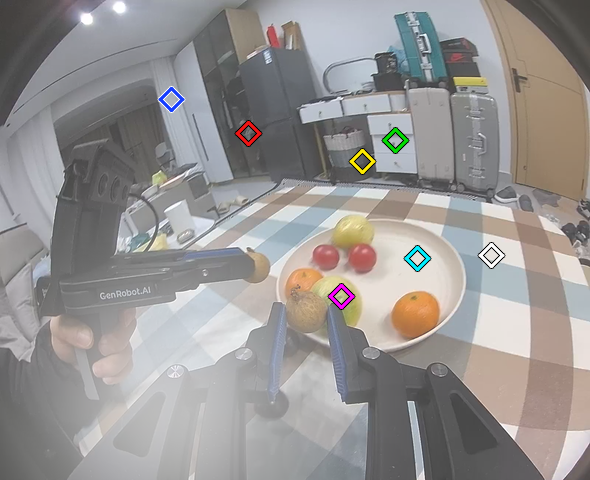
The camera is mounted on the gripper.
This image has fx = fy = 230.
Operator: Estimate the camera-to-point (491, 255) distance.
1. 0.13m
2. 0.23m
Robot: 2. 0.23m
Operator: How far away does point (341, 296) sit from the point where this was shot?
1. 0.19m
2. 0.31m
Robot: 1. 0.19m
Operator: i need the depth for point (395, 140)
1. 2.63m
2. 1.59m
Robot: 2. 1.59m
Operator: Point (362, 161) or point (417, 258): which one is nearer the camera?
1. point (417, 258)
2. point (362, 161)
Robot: 1. point (417, 258)
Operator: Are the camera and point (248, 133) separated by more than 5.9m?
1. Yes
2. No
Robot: 2. No
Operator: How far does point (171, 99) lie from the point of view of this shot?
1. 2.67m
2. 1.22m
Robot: 1. 2.67m
